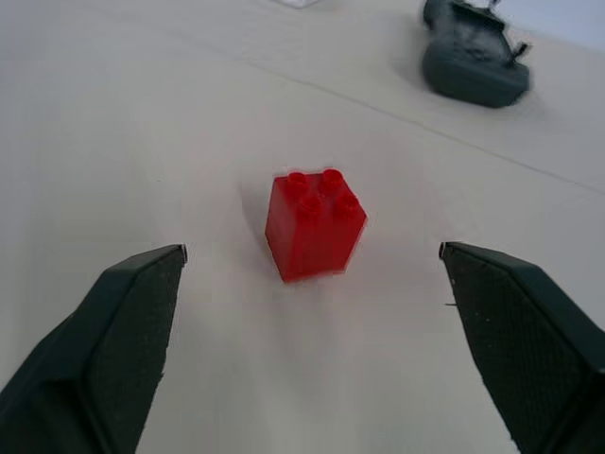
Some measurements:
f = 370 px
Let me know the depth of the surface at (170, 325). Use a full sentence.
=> The camera is separated from the surface at (170, 325) by 9.2 cm.
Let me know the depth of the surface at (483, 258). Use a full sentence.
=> The camera is separated from the surface at (483, 258) by 8.3 cm.
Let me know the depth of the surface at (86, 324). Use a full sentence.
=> The camera is separated from the surface at (86, 324) by 6.1 cm.
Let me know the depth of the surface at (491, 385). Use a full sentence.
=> The camera is separated from the surface at (491, 385) by 7.8 cm.
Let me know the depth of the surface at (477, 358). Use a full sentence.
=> The camera is separated from the surface at (477, 358) by 8.3 cm.
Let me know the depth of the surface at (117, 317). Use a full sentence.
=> The camera is separated from the surface at (117, 317) by 6.4 cm.
